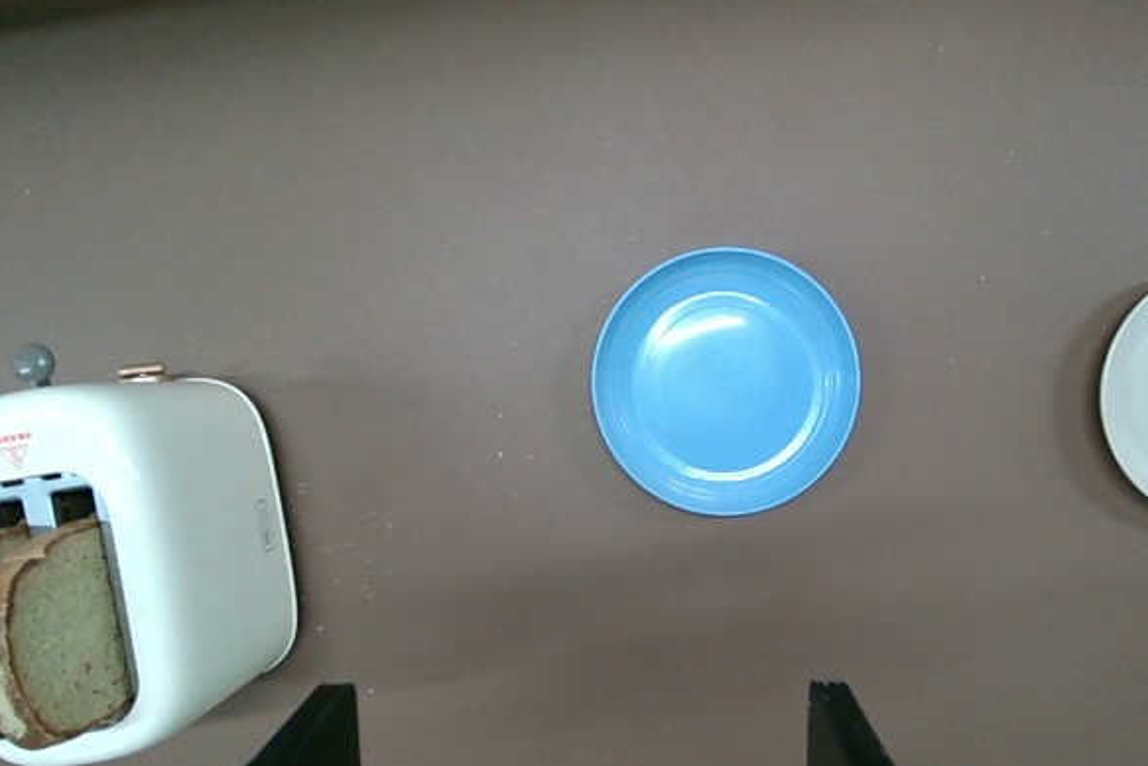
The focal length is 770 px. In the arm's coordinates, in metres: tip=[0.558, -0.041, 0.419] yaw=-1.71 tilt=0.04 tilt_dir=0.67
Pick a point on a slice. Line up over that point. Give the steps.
Slice: pixel (65, 682)
Where the gripper would land: (637, 457)
Error right in the image ≈ -0.298 m
Error up in the image ≈ -0.090 m
Image right, in the arm's axes = (cos(yaw), sin(yaw)) = (cos(-1.71), sin(-1.71)) = (-0.139, -0.990)
Image up, in the arm's axes = (-sin(yaw), cos(yaw)) = (0.990, -0.139)
Move = error right × image right + error up × image up = -0.298 × (-0.139, -0.990) + (-0.090) × (0.990, -0.139) = (-0.048, 0.308) m
New position = tip + move = (0.558, -0.041) + (-0.048, 0.308) = (0.510, 0.267) m
Distance to move = √((-0.048)² + 0.308²) = 0.312 m
Lined up to begin with (within 0.02 m)? 0.312 ≥ 0.02, so no
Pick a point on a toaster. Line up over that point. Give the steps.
Toaster: pixel (166, 455)
Where the gripper would land: (637, 457)
Error right in the image ≈ -0.287 m
Error up in the image ≈ 0.020 m
Image right, in the arm's axes = (cos(yaw), sin(yaw)) = (cos(-1.71), sin(-1.71)) = (-0.139, -0.990)
Image up, in the arm's axes = (-sin(yaw), cos(yaw)) = (0.990, -0.139)
Move = error right × image right + error up × image up = -0.287 × (-0.139, -0.990) + 0.020 × (0.990, -0.139) = (0.060, 0.281) m
New position = tip + move = (0.558, -0.041) + (0.060, 0.281) = (0.618, 0.240) m
Distance to move = √(0.060² + 0.281²) = 0.287 m
Lined up to begin with (within 0.02 m)? 0.287 ≥ 0.02, so no
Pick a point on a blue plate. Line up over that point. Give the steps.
Blue plate: pixel (727, 361)
Where the gripper would land: (637, 457)
Error right in the image ≈ 0.070 m
Error up in the image ≈ 0.071 m
Image right, in the arm's axes = (cos(yaw), sin(yaw)) = (cos(-1.71), sin(-1.71)) = (-0.139, -0.990)
Image up, in the arm's axes = (-sin(yaw), cos(yaw)) = (0.990, -0.139)
Move = error right × image right + error up × image up = 0.070 × (-0.139, -0.990) + 0.071 × (0.990, -0.139) = (0.061, -0.079) m
New position = tip + move = (0.558, -0.041) + (0.061, -0.079) = (0.619, -0.120) m
Distance to move = √(0.061² + (-0.079)²) = 0.100 m
Lined up to begin with (within 0.02 m)? 0.100 ≥ 0.02, so no
